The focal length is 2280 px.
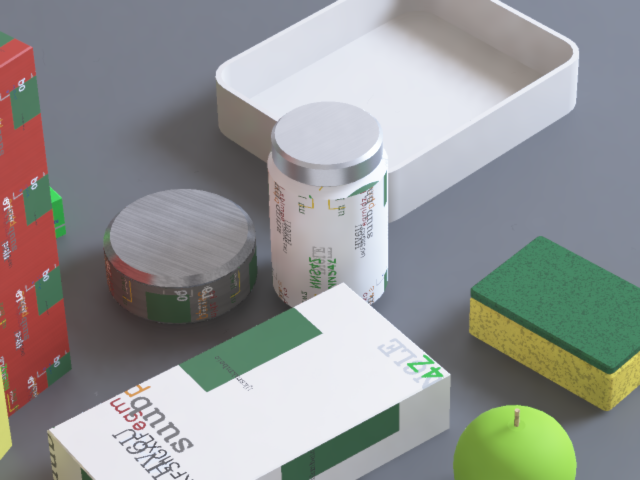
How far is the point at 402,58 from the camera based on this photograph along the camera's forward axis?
145.0cm

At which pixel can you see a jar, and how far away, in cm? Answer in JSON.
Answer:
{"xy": [328, 202], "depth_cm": 120.6}

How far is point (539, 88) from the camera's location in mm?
1371

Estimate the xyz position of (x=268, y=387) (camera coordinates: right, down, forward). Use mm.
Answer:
(-26, 75, 1165)

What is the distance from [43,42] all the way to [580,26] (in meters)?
0.348

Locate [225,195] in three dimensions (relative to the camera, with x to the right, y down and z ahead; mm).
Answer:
(-56, -26, 1351)

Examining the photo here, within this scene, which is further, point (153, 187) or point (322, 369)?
point (153, 187)

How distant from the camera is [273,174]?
1221 mm

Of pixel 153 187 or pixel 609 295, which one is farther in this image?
pixel 153 187

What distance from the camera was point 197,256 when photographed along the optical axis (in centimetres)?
125.4

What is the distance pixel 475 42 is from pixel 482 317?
0.283m

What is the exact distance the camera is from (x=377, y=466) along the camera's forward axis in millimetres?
1174

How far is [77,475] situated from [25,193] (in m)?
0.143

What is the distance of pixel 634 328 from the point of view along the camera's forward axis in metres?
1.204

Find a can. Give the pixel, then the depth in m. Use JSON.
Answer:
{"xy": [180, 256], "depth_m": 1.254}

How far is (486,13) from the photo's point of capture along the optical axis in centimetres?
144.8

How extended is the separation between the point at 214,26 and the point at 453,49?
15.8 centimetres

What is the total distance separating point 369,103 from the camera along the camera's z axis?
141.4 centimetres

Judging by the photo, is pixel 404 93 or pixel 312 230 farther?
pixel 404 93
